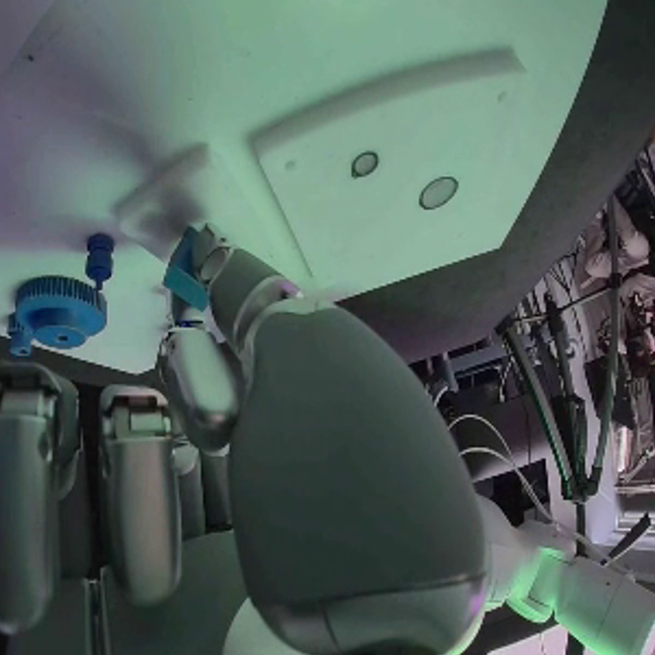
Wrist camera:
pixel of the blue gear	[57, 306]
